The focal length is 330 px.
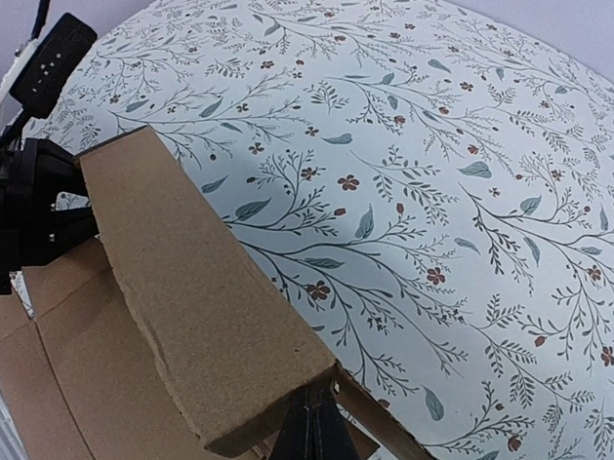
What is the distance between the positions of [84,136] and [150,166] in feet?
0.936

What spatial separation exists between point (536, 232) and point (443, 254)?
0.096 m

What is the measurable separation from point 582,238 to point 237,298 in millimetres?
308

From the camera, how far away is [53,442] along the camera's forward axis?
0.499ft

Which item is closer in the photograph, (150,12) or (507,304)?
(507,304)

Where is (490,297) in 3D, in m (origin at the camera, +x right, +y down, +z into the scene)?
(0.139, 0.052, 0.223)

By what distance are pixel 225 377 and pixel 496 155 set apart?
30.6cm

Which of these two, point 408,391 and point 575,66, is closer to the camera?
point 408,391

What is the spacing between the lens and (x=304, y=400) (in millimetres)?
82

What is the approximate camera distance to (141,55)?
414mm

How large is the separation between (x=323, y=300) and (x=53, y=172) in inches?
7.66

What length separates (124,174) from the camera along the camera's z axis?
150mm

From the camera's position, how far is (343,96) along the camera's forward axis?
1.073 ft

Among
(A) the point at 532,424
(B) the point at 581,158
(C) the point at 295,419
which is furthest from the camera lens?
(B) the point at 581,158

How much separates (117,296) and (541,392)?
32.0cm

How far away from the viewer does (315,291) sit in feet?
0.778

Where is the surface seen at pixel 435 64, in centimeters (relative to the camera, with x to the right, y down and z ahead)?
(15.6, -20.0, 34.8)

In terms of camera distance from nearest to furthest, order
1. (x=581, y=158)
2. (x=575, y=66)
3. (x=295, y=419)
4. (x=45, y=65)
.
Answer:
(x=295, y=419) < (x=45, y=65) < (x=581, y=158) < (x=575, y=66)

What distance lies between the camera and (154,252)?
4.63 inches

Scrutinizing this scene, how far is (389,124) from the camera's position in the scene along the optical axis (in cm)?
30.5

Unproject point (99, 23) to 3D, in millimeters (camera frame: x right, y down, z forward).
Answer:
(-416, -411, 485)

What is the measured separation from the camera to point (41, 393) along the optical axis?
0.554 feet

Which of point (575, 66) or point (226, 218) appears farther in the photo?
point (575, 66)
